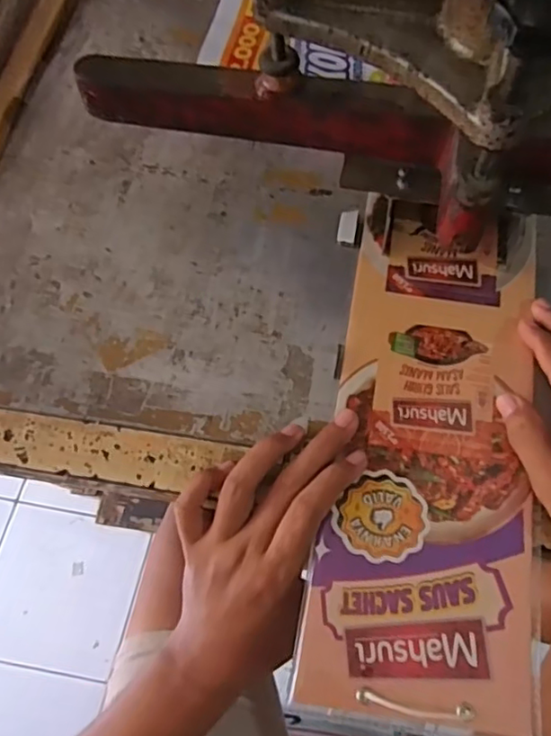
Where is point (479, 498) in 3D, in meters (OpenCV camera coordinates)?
(0.120, 0.077, 0.327)

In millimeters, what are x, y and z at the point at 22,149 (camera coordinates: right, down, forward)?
(-190, -164, 476)

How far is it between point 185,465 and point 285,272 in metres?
0.151

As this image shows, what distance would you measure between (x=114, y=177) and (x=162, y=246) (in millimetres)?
74

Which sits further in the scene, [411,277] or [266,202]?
[266,202]

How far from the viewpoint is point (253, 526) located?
0.328 meters

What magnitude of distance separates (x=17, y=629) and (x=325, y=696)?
1107 millimetres

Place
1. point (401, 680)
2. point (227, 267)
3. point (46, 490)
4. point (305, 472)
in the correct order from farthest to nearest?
point (46, 490) → point (227, 267) → point (305, 472) → point (401, 680)

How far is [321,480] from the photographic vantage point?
1.059ft

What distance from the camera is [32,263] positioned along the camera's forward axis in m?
0.429

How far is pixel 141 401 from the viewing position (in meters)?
0.376

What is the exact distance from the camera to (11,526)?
1.270 metres

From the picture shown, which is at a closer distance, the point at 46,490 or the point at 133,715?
the point at 133,715

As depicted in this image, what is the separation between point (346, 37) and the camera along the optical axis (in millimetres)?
308

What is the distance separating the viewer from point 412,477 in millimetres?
337

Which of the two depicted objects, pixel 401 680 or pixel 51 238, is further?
pixel 51 238

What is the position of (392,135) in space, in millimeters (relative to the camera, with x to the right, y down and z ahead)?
(74, -142, 365)

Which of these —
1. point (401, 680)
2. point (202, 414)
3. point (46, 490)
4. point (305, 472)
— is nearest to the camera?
point (401, 680)

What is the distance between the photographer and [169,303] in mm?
406

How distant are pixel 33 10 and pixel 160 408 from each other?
0.377 meters

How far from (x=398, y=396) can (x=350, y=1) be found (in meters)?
0.214

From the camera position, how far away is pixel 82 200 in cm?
45.3

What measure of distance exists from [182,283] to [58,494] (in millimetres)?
1032
